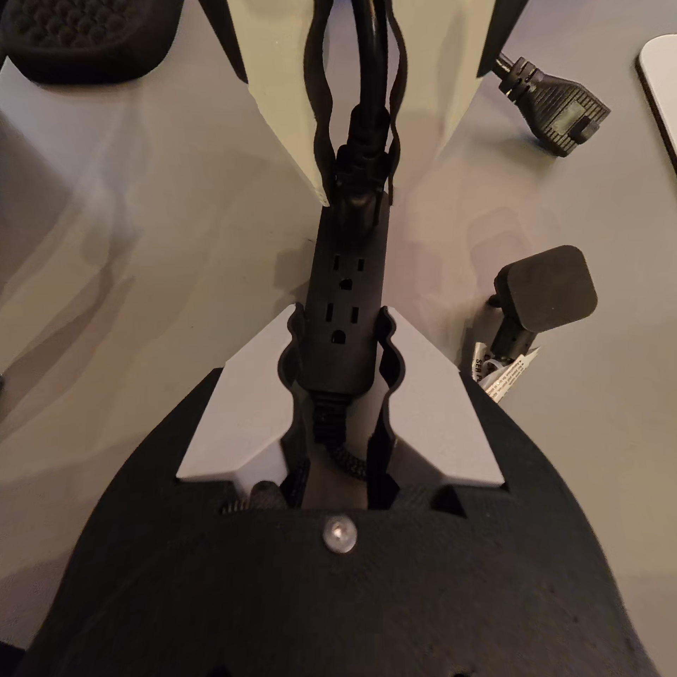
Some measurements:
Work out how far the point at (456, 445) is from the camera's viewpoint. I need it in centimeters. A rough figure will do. 7 cm.
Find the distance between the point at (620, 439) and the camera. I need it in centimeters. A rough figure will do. 15 cm.
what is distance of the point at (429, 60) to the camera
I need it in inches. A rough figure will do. 3 in.
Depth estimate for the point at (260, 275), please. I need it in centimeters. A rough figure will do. 18 cm.
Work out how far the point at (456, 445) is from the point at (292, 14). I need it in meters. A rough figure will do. 0.12 m.
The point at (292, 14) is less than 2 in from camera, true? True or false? False.
